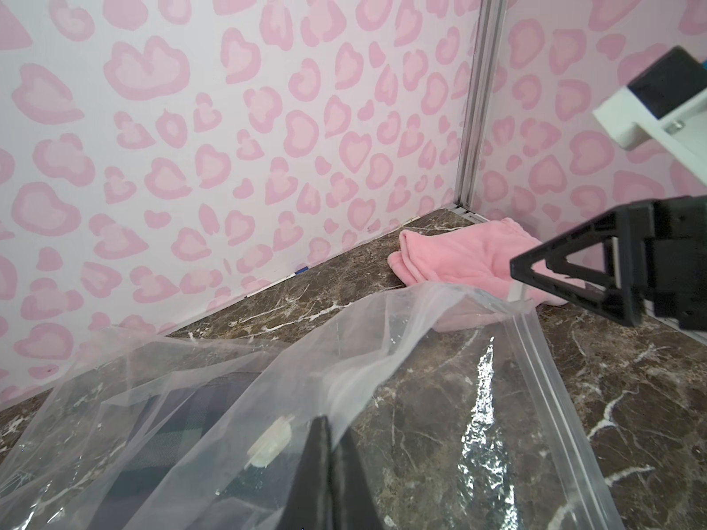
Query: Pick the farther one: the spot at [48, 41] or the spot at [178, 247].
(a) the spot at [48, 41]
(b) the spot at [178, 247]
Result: b
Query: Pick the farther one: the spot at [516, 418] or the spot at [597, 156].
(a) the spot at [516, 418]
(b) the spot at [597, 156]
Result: b
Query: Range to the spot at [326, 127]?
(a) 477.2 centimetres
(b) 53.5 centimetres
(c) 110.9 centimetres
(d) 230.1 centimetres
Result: b
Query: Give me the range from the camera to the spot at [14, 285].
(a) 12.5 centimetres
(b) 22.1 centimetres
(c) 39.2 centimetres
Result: c
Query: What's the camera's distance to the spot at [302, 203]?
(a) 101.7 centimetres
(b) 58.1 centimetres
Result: b
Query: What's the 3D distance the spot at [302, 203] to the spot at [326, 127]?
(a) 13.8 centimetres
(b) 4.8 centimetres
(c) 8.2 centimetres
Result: a
